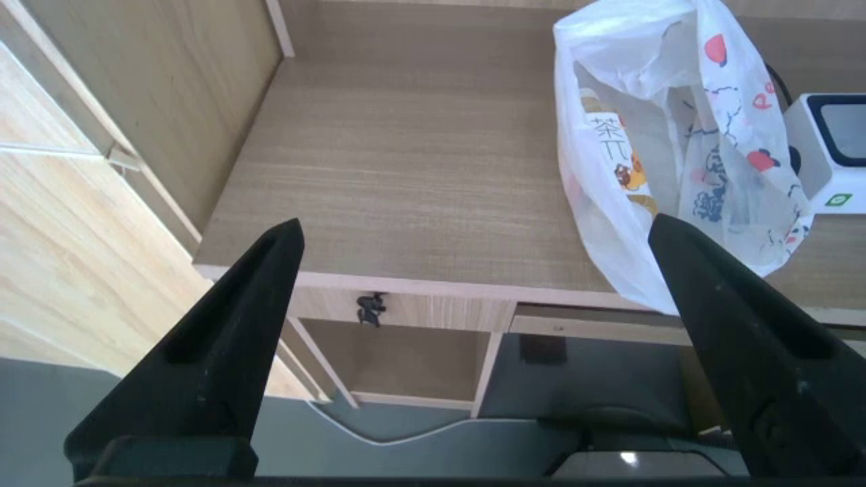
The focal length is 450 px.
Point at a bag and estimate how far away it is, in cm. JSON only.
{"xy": [704, 161], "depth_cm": 48.0}
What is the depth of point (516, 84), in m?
0.572
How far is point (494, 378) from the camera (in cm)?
108.2
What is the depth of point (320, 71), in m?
0.579
